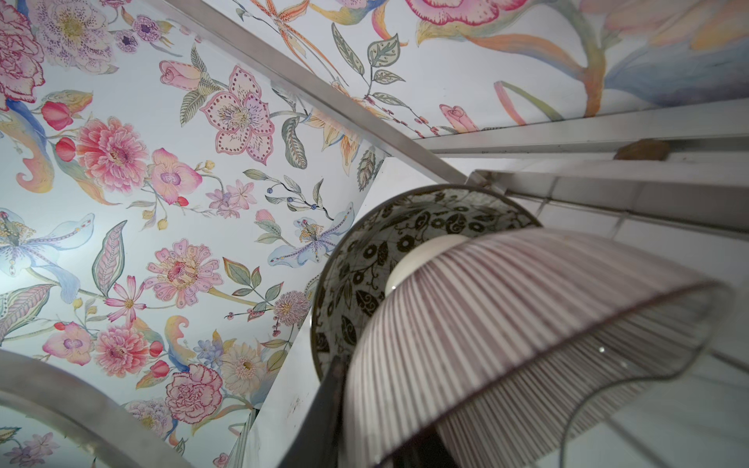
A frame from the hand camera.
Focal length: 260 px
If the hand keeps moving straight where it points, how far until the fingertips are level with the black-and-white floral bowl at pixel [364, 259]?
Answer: Around 5.4 cm.
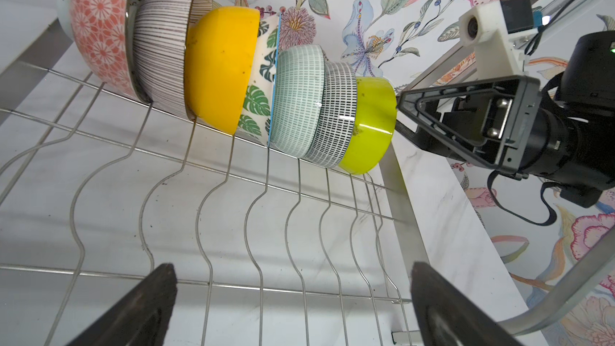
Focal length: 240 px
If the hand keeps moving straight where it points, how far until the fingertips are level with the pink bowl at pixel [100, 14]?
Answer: Around 11.0 cm.
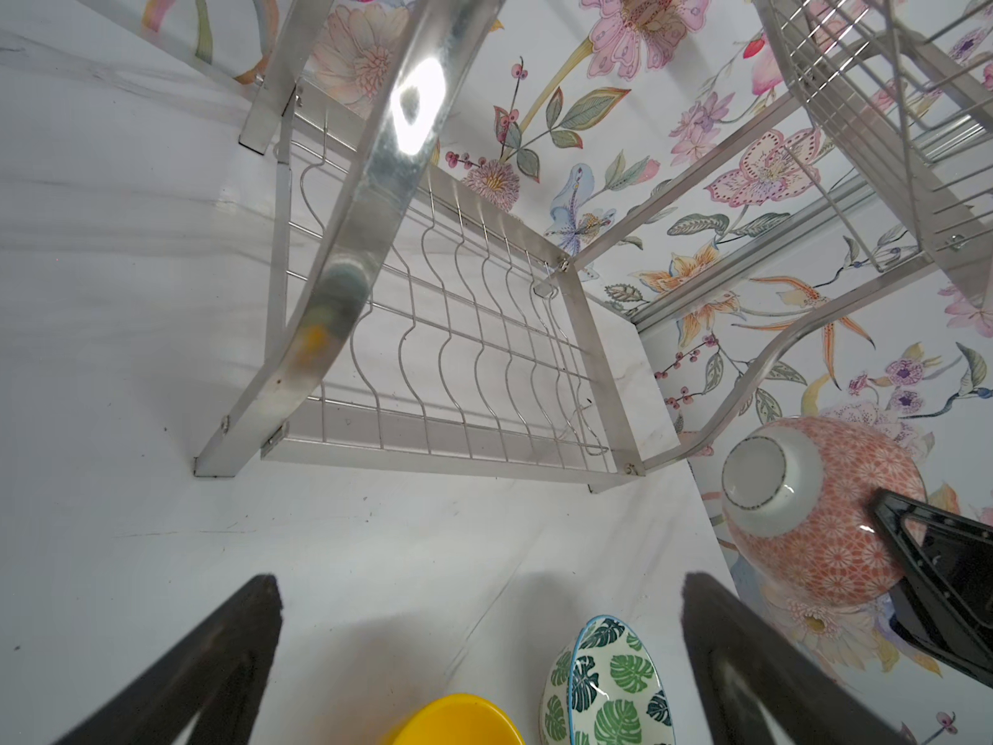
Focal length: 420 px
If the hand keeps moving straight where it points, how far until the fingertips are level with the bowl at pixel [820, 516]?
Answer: Around 11.2 cm.
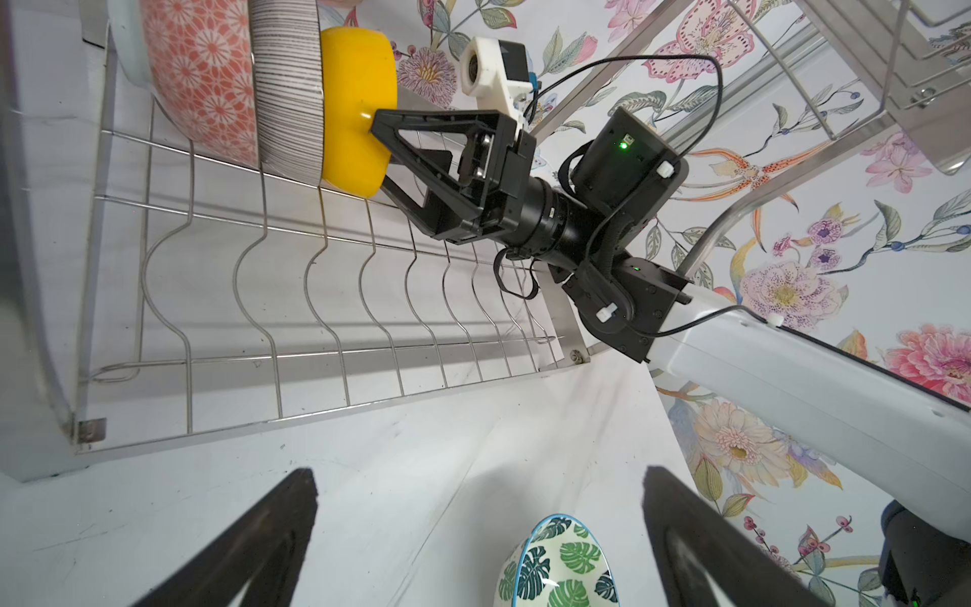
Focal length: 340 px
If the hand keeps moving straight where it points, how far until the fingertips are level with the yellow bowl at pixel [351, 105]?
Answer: Around 17.6 cm.
